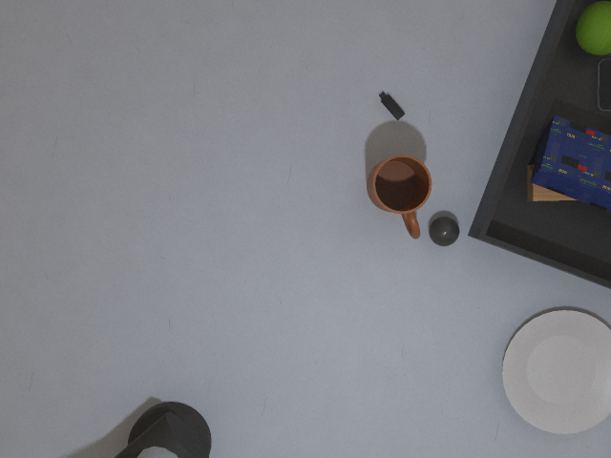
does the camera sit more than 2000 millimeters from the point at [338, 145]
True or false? False
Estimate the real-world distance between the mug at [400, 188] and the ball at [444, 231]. Around 84 millimeters
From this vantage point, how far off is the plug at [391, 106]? Around 1162 millimeters
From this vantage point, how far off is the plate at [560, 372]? Around 1179 millimeters
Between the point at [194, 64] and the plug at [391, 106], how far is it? Around 266 millimeters
